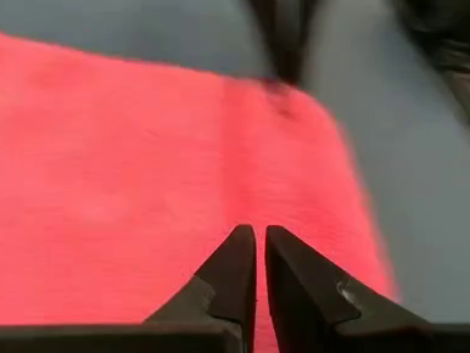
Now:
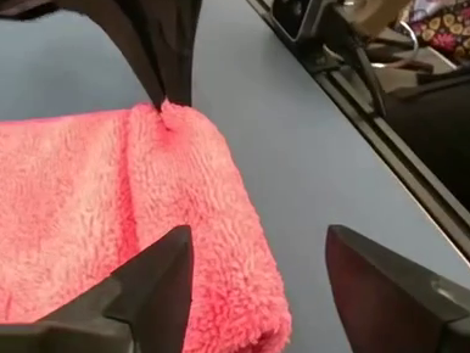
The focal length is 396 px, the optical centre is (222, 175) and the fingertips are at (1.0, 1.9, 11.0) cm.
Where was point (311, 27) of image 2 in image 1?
[446, 19]
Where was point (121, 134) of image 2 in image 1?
[231, 106]
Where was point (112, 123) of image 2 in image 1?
[222, 91]
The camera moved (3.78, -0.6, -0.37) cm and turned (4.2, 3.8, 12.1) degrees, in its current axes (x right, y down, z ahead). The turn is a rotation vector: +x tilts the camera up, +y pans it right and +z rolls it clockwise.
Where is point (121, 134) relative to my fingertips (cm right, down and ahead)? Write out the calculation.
Same point in image 1: (231, 106)
Lens distortion: small
Corrected for the turn = (231, 106) rotated by (-4.2, -3.8, -12.1) degrees = (193, 138)
Disparity in x = 193 - 121 = 72 px
Pixels from centre = 193 - 222 = -29 px
Depth = (focal length · move right - pixels from centre · move ahead) / disparity = (396 · 3.78 - (-29) · (-0.37)) / 72 = (1496.88 - 10.73) / 72 = 1486.15 / 72 = 20.6 cm
Right of the camera = (x - centre x) · depth / focal length = (121 - 222) · 20.6 / 396 = -5.3 cm
Down from the camera = (y - centre y) · depth / focal length = (134 - 175) · 20.6 / 396 = -2.1 cm
From the fingertips = (right, down, depth) - fingertips = (-5.3, -2.1, 20.6) - (1.0, 1.9, 11.0) = (-6.3, -4.0, 9.6) cm
Would closing now pinch that exact spot? no
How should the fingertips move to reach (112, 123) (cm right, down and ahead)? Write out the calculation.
Same point in image 1: (222, 91)
Lens distortion: small
Corrected for the turn = (222, 91) rotated by (-4.2, -3.8, -12.1) degrees = (182, 125)
Disparity in x = 182 - 112 = 70 px
Pixels from centre = 182 - 222 = -40 px
Depth = (focal length · move right - pixels from centre · move ahead) / disparity = (396 · 3.78 - (-40) · (-0.37)) / 70 = (1496.88 - 14.8) / 70 = 1482.08 / 70 = 21.2 cm
Right of the camera = (x - centre x) · depth / focal length = (112 - 222) · 21.2 / 396 = -5.9 cm
Down from the camera = (y - centre y) · depth / focal length = (123 - 175) · 21.2 / 396 = -2.8 cm
From the fingertips = (right, down, depth) - fingertips = (-5.9, -2.8, 21.2) - (1.0, 1.9, 11.0) = (-6.9, -4.7, 10.2) cm
Would closing now pinch that exact spot? no
